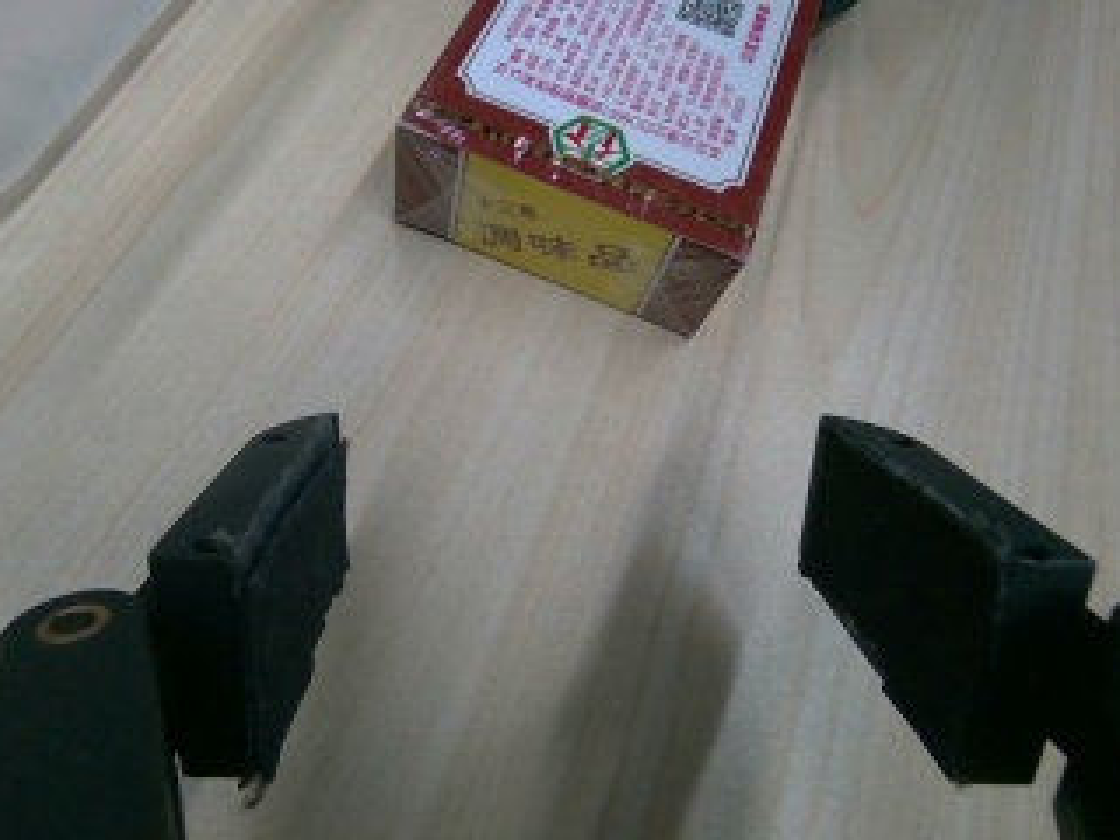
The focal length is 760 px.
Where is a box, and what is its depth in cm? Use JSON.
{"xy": [589, 127], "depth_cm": 12.6}
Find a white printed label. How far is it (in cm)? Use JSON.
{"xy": [656, 64], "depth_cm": 13.3}
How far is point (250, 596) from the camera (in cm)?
6.5
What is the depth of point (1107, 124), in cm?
18.3
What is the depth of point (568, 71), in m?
0.129
